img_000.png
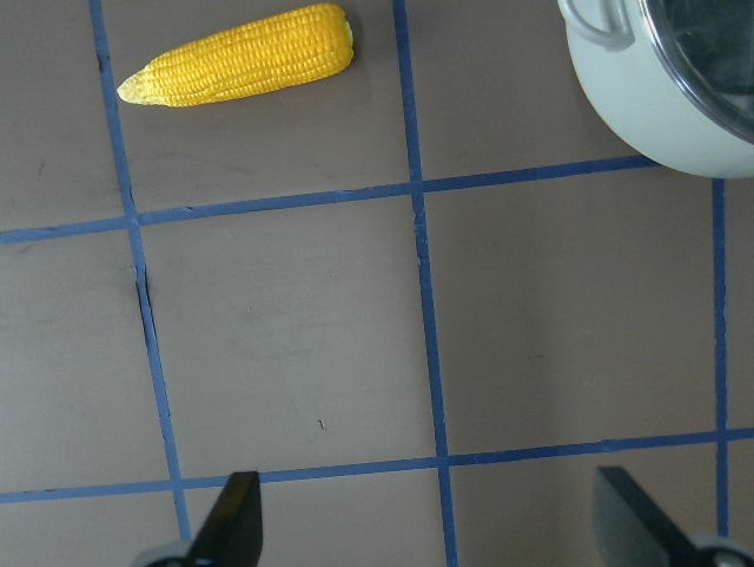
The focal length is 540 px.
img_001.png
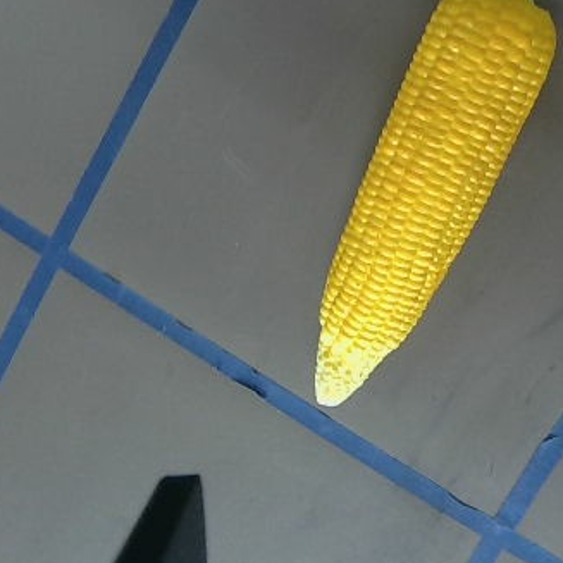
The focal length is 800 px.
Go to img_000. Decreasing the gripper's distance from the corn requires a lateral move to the left.
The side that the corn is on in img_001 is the right.
